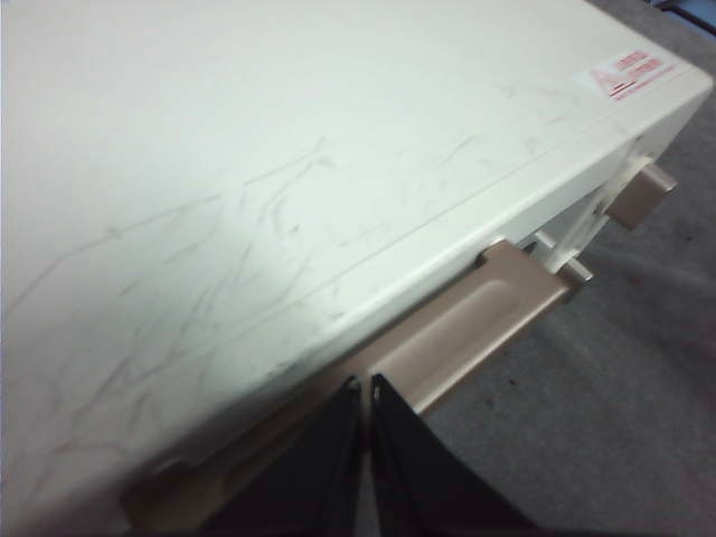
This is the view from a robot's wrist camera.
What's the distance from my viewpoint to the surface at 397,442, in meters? 0.087
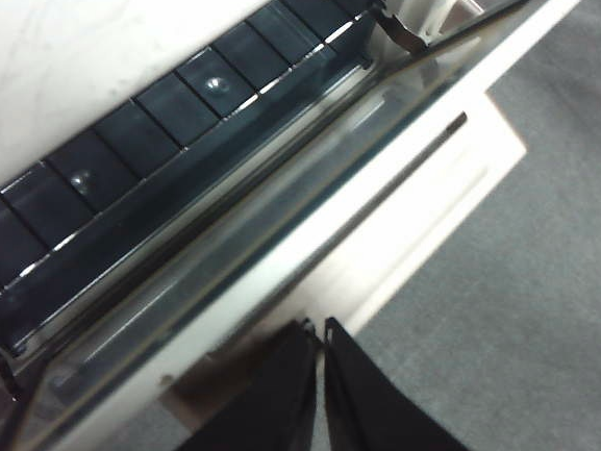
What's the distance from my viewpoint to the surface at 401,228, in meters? 0.120
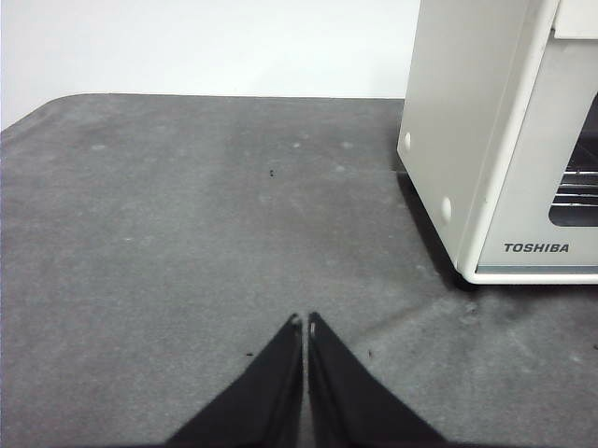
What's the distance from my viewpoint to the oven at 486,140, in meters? 0.243
